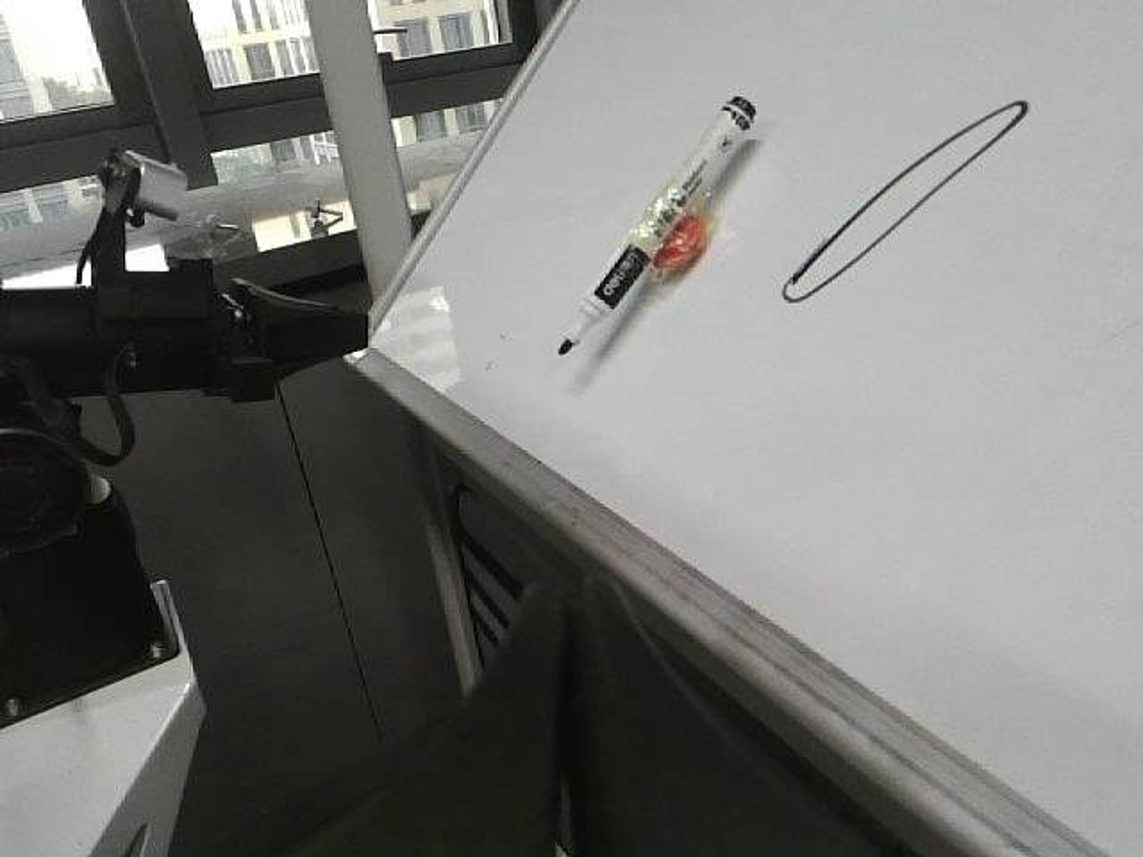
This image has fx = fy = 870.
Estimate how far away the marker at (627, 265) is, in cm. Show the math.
Physical size ≈ 13.8 cm
Endpoints: (561, 354), (751, 103)
Apparent size = sqrt((751 - 561)^2 + (354 - 103)^2) = 315 px
Distance = focal length * physical size / apparent size = 870 * 13.8 / 315 = 38.1 cm
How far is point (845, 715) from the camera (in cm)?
24.9
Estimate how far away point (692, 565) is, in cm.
31.7
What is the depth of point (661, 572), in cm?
32.1
